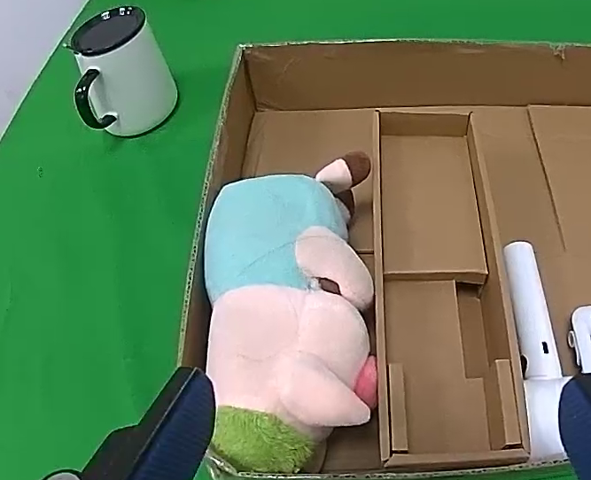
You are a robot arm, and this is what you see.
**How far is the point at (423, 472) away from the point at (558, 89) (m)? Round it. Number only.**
0.25

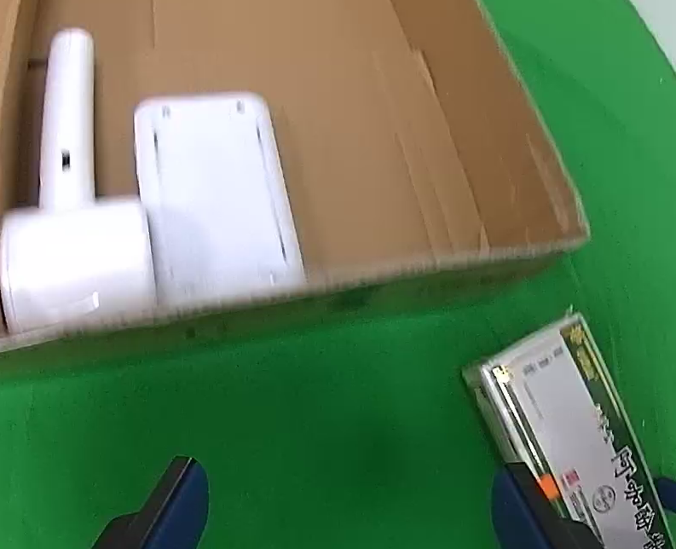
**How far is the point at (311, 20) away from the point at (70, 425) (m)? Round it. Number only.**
0.27

